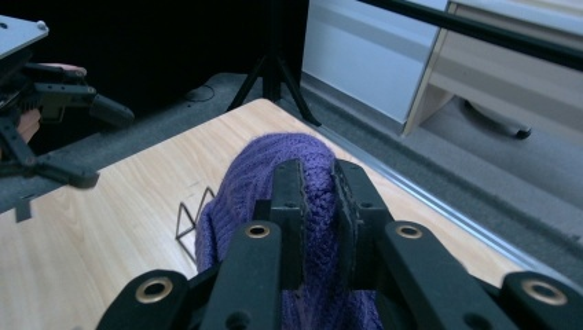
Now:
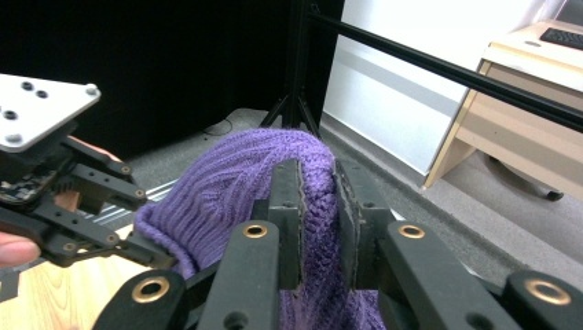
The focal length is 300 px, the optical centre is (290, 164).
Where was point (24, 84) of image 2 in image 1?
out of view
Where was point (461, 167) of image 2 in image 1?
[437, 115]
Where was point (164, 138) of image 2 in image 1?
[147, 106]
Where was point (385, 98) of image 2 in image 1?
[361, 51]
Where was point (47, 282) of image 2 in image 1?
[56, 206]
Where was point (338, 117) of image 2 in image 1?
[318, 75]
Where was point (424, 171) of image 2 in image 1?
[401, 119]
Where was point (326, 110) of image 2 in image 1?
[305, 70]
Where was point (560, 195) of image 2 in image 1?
[527, 133]
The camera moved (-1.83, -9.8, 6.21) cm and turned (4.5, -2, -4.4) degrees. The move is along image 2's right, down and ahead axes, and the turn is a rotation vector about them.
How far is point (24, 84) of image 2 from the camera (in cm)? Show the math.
Match in image 1: out of view, so can't triangulate
Depth ≈ 15.3 cm
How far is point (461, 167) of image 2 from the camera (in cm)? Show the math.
Match in image 1: (437, 115)
Lens distortion: small
Corrected for the turn = (437, 115) rotated by (-4.5, 2, 4.4) degrees = (451, 150)
Disparity in y = 150 - 167 = -17 px
Pixels from centre = 150 - 164 = -14 px
Depth = (focal length × move down - pixels from centre × move ahead) / disparity = (300 × (-9.8) - (-14) × 6.21) / (-17) = (-2940 - (-86.94)) / (-17) = -2853.06 / (-17) = 167.8 cm
